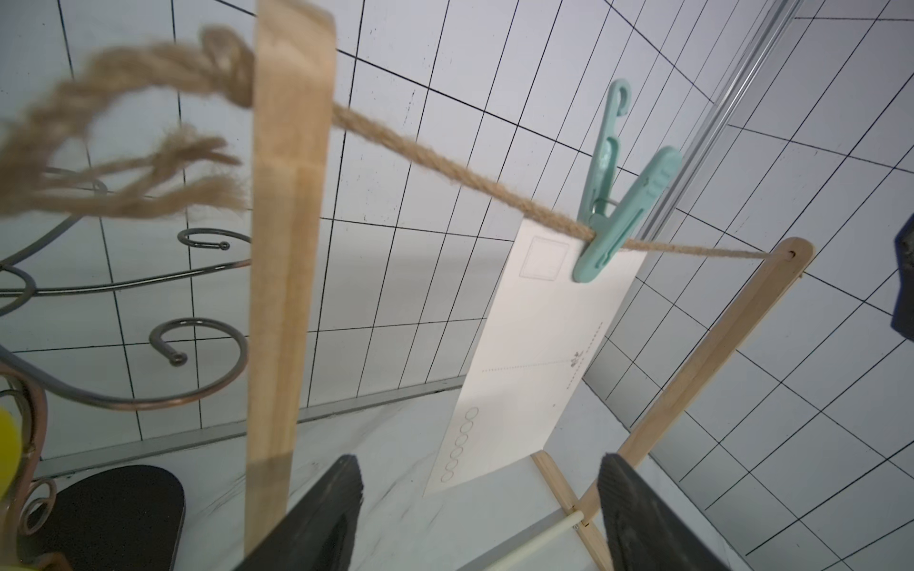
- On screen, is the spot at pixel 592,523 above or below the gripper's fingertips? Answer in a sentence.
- The spot at pixel 592,523 appears below the gripper's fingertips in the picture.
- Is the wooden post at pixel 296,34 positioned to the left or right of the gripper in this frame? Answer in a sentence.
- To reach the wooden post at pixel 296,34, the hand has to go left.
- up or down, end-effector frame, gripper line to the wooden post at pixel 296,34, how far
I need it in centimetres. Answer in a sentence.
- In the wrist view, the vertical jog that puts the tool tip in line with the wooden post at pixel 296,34 is 9.9 cm up.
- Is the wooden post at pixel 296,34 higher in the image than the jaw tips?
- Yes.
